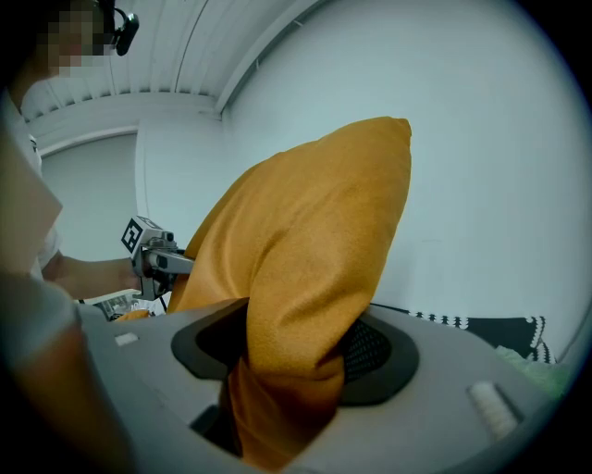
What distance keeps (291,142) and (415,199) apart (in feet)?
2.930

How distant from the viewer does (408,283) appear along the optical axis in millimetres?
614

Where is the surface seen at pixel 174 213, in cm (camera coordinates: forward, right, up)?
(124.0, -128.7, 22.3)

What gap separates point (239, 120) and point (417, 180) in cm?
187.6

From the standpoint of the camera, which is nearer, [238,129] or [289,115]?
[289,115]

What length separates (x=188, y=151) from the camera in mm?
1307

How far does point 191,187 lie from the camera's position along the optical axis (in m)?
1.362

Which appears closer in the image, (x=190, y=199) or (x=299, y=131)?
(x=299, y=131)

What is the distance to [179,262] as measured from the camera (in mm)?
194

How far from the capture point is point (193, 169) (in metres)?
1.372

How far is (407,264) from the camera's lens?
1.993 feet

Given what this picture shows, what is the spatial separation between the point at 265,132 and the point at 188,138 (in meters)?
1.096

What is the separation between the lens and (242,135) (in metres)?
1.350

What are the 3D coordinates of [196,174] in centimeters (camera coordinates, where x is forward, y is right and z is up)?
(139.9, -115.1, 70.8)

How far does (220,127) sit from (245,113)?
59.0 cm

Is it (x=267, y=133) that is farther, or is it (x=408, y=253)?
(x=267, y=133)

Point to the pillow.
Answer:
[314,249]

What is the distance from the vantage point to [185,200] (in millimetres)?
1321
